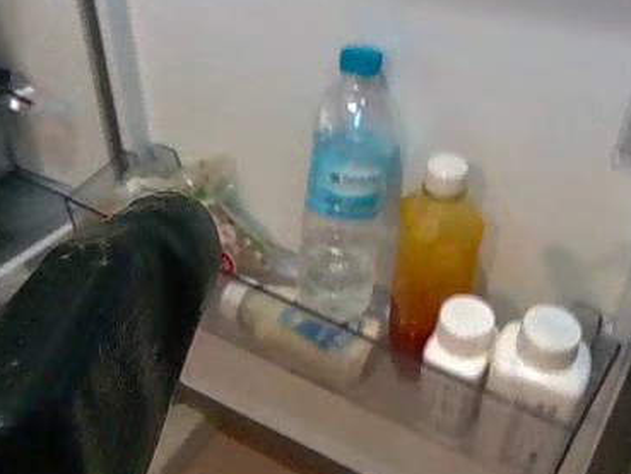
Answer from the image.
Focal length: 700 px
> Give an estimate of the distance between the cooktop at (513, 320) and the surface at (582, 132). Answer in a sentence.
I'd need a view that shows the cooktop, and this one doesn't.
> Say the depth of the orange juice bottle. Answer in a sentence.
The depth of the orange juice bottle is 497 mm.
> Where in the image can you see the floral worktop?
I don't see any floral worktop in this image.
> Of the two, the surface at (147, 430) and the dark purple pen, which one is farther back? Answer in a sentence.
I'd need a view that shows the dark purple pen, and this one doesn't.
